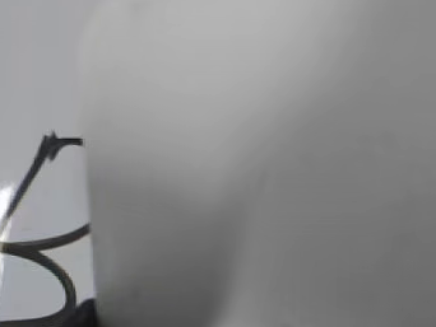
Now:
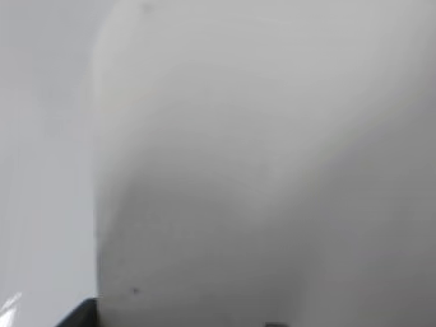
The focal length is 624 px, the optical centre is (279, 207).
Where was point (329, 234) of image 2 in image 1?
out of view
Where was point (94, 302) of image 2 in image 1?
on the gripper
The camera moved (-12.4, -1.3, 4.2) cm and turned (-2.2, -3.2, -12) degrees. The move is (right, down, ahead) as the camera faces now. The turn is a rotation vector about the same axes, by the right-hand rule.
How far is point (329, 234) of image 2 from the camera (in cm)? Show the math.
In image 1: out of view, so can't triangulate
Depth ≈ 10.1 cm
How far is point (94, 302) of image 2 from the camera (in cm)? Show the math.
In image 1: it moves with the camera, so can't triangulate
Depth ≈ 11.3 cm
